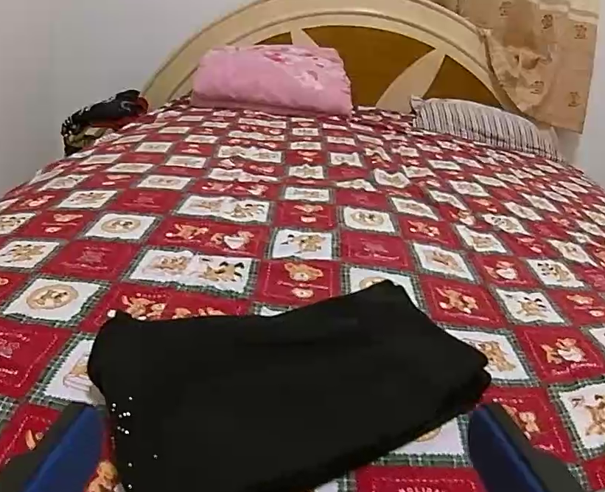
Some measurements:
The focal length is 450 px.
Where along the depth axis is the striped pillow, counting from the camera? (Unit: m) A rough figure will do.
Answer:
The camera is 1.6 m from the striped pillow.
Where in the image do you see the pink pillow, and how far from the camera (in m)?
Answer:
x=270, y=80, 1.5 m
Can you tell me whether point x=446, y=347 or the bed seen at x=444, y=246 is closer to the camera?
Answer:
Should be point x=446, y=347.
